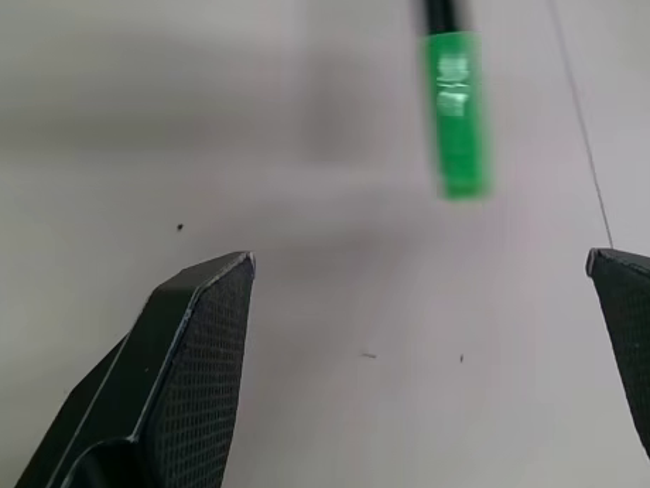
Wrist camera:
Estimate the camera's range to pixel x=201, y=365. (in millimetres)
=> approximately 74 mm
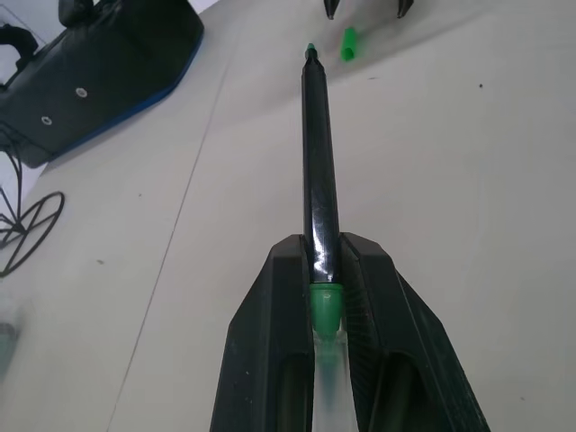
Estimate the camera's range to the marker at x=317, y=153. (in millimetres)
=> approximately 110 mm
